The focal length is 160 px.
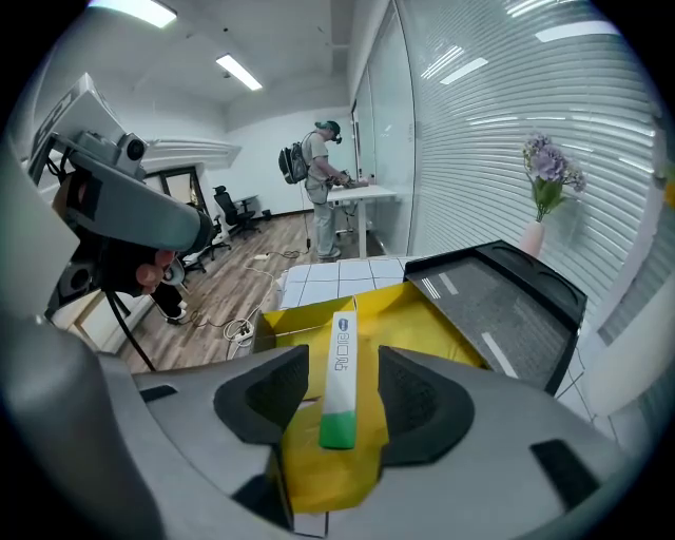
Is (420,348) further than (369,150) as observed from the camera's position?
No

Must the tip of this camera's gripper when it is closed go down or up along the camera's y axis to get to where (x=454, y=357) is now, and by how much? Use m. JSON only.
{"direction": "down", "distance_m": 0.052}

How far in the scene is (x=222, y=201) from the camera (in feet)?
8.821

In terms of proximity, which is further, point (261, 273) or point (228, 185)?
point (228, 185)

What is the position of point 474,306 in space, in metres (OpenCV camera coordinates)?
(0.154, 0.042, 0.149)

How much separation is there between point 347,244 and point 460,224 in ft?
5.483

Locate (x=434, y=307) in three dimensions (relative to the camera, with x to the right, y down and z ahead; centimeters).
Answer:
(14.5, 5.8, 22.2)

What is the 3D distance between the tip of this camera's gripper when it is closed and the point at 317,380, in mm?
87

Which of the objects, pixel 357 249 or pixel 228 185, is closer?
pixel 357 249

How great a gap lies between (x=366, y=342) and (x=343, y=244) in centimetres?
208.8

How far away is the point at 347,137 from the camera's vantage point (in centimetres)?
292.7

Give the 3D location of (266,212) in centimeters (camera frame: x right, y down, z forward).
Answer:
(-185.3, -145.0, 369.1)

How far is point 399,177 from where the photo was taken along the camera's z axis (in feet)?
3.813

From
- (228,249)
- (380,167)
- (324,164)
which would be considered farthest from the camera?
(228,249)

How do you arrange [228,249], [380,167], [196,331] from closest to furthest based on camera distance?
[196,331] < [380,167] < [228,249]

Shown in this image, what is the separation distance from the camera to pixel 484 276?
18.4cm

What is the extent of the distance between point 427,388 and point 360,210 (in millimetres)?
1494

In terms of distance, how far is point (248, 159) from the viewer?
3.065 metres

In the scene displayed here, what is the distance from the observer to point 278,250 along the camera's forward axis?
2295 millimetres

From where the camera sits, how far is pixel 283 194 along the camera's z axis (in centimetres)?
352.4

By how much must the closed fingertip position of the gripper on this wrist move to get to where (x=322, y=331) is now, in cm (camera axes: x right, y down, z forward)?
(-1.7, 3.2, 10.4)

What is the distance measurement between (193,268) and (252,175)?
258.4 centimetres

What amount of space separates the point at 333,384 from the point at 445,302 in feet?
0.482

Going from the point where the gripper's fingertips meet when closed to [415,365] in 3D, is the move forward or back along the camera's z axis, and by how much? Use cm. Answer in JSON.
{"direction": "back", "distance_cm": 4.3}

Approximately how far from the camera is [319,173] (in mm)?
1476

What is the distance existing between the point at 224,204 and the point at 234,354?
311.6 cm

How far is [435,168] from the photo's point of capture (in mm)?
705
